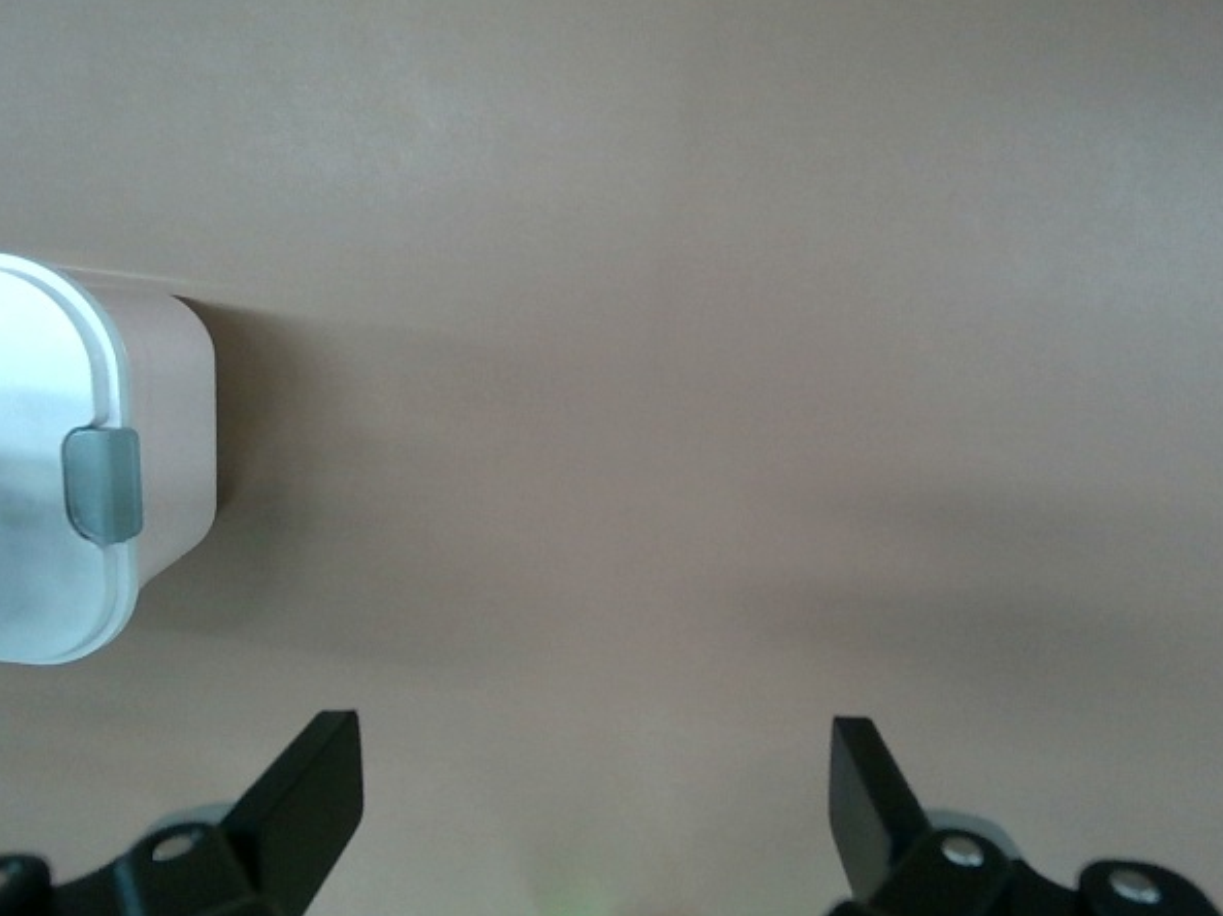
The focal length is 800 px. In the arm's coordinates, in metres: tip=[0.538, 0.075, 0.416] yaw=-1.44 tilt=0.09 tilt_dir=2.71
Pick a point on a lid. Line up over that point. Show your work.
Lid: at (67, 500)
Spot straight below the gripper: (663, 419)
Gap right in the picture ≈ -0.323 m
Gap up in the picture ≈ -0.017 m
Picture right, in the arm's axes = (cos(yaw), sin(yaw)) = (cos(-1.44), sin(-1.44)) = (0.130, -0.991)
Picture up, in the arm's axes = (-sin(yaw), cos(yaw)) = (0.991, 0.130)
Move = gap right × picture right + gap up × picture up = -0.323 × (0.130, -0.991) + (-0.017) × (0.991, 0.130) = (-0.059, 0.318) m
New position = tip + move = (0.538, 0.075) + (-0.059, 0.318) = (0.479, 0.393) m
Length of the move = √((-0.059)² + 0.318²) = 0.323 m
Lined up to begin with (within 0.02 m)? 0.323 ≥ 0.02, so no
